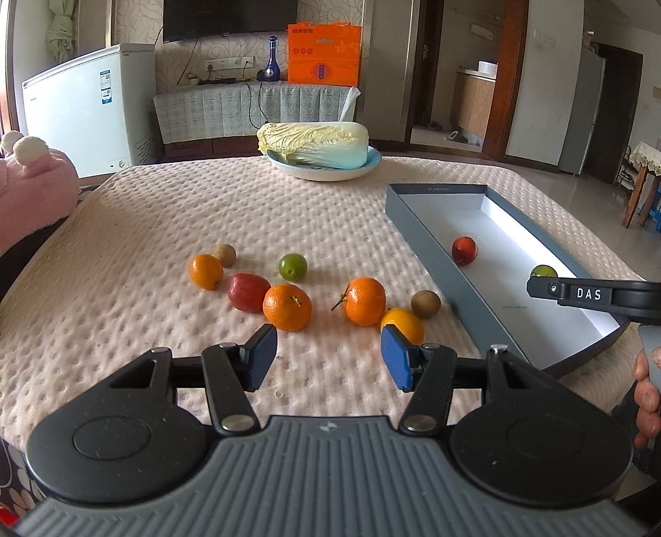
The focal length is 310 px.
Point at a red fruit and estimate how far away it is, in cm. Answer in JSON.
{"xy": [248, 291], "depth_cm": 24.3}
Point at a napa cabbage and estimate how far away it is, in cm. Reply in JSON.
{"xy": [314, 140], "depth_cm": 48.5}
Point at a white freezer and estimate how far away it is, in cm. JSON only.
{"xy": [89, 107], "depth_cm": 116.4}
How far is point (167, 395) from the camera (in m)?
0.067
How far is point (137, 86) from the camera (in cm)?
133.9
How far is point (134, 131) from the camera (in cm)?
141.3
